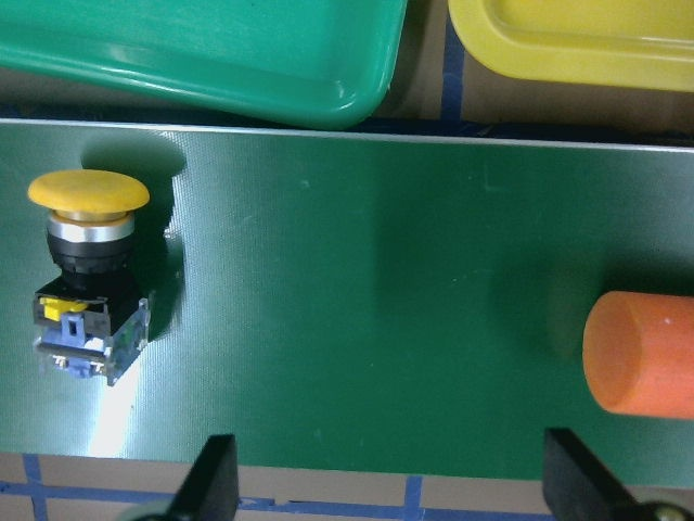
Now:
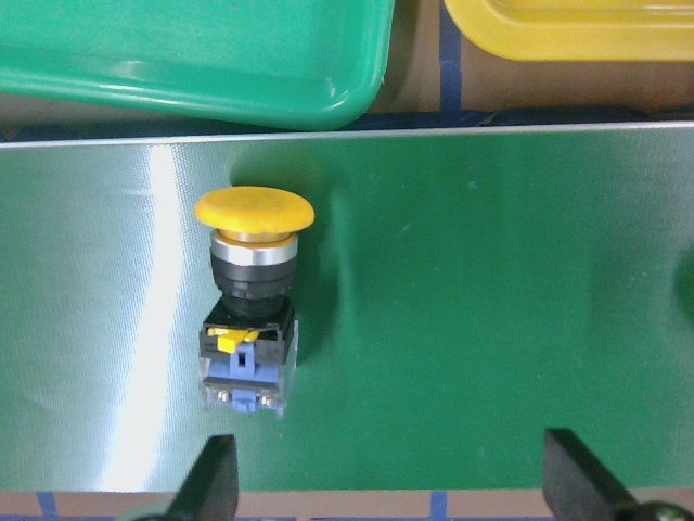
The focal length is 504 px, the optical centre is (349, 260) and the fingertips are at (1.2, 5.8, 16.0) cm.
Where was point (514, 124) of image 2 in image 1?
[509, 137]
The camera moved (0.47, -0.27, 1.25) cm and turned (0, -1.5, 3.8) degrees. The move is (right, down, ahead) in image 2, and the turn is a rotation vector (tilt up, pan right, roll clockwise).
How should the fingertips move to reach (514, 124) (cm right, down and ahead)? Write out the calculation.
In image 1: (509, 137)
Lens distortion: small
Corrected for the turn = (509, 137) rotated by (0, 1.5, -3.8) degrees = (515, 125)
Parallax in x = 515 − 514 = 1 px, too small to triangulate
Depth by eye ≈ 23.9 cm
Right of the camera = (x − centre x) × depth ÷ focal length = (514 − 349) × 23.9 ÷ 504 = 7.8 cm
Down from the camera = (y − centre y) × depth ÷ focal length = (124 − 260) × 23.9 ÷ 504 = -6.4 cm
Offset = (right, down, depth) − fingertips = (7.8, -6.4, 23.9) − (1.2, 5.8, 16.0) = (6.6, -12.2, 7.9) cm
Between the fingers? no
